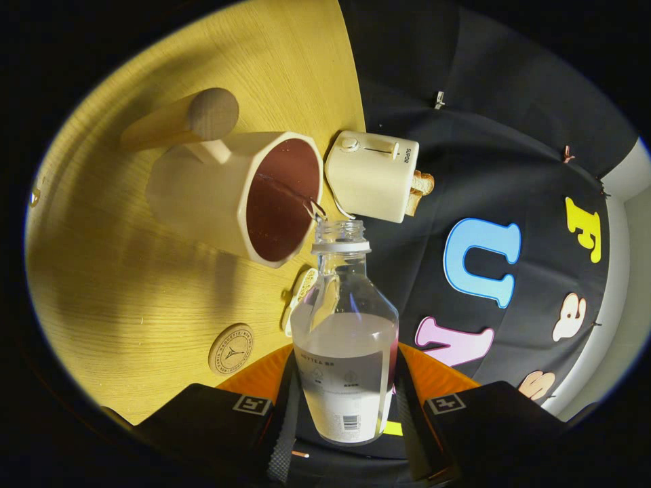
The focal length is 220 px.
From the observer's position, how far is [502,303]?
550mm

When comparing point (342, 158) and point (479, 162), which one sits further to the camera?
point (479, 162)

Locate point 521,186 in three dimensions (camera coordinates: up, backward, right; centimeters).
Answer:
(28.8, -61.6, 78.6)

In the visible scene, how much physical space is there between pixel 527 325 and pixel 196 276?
95.0 cm

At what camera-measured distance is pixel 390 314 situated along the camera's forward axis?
10.6 centimetres

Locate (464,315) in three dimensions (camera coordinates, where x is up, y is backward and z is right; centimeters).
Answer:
(-26.3, -57.8, 44.0)

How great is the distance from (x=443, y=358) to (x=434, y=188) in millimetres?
678

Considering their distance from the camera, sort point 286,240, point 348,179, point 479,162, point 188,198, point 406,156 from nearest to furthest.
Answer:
point 188,198 < point 286,240 < point 406,156 < point 348,179 < point 479,162

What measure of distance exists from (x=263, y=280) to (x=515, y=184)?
3.189 ft

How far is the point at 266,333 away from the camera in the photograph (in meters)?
0.312

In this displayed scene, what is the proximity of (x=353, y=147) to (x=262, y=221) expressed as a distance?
303 mm

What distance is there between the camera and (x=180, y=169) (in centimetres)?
8.8

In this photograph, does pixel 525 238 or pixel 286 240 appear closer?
pixel 286 240

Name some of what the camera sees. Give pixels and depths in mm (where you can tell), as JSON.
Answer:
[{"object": "cream toaster", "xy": [371, 175], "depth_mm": 359}, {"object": "cream cup", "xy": [237, 196], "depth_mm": 76}, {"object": "small round wooden coaster", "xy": [232, 348], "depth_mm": 228}, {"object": "clear bottle", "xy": [345, 339]}]

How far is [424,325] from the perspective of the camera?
604 mm

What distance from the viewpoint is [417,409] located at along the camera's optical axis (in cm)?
5.9

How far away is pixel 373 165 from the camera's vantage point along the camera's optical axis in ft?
1.155

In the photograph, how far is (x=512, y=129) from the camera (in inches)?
24.04
